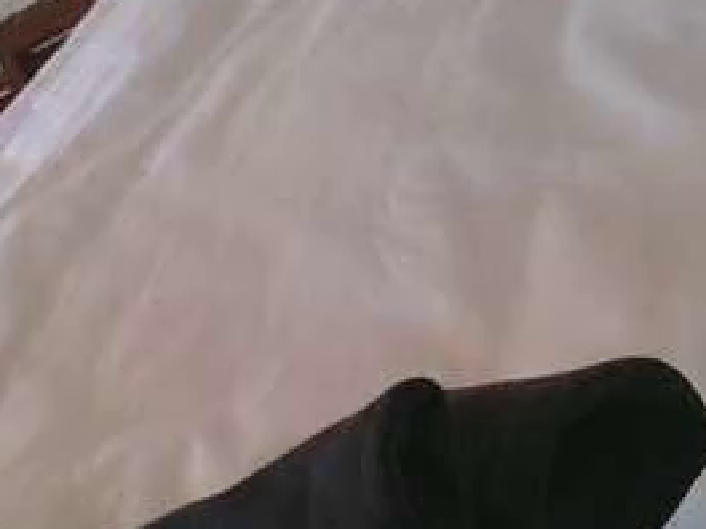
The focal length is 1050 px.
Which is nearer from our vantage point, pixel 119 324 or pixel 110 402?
pixel 110 402

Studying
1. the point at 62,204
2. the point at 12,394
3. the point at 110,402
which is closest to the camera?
the point at 110,402

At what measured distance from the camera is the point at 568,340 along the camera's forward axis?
33.6cm

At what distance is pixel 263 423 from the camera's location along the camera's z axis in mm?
387

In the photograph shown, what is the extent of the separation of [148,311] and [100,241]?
0.112 metres

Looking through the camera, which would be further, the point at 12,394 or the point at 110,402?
the point at 12,394

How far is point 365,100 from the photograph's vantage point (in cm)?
55.9

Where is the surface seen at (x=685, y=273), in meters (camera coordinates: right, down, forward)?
(0.103, 0.004, 0.330)

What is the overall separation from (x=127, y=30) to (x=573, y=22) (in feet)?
1.871

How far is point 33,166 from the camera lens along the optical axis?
30.71 inches

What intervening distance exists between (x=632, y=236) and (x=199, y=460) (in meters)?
0.175

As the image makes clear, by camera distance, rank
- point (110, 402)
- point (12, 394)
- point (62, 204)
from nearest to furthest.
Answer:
point (110, 402) → point (12, 394) → point (62, 204)

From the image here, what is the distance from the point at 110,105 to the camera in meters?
0.784

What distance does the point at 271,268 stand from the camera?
0.476 metres

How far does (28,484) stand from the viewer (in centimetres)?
43.6

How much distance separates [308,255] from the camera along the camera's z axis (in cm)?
46.7

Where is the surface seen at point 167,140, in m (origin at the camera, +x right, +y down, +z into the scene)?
(-0.118, -0.077, 0.673)

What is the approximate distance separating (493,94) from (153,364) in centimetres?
19.5

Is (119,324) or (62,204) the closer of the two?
(119,324)

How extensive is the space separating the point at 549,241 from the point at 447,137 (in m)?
0.112

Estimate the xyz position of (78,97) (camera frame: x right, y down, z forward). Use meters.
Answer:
(-0.228, -0.137, 0.887)

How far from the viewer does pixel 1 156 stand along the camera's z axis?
920mm

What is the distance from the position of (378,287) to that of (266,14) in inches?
15.66
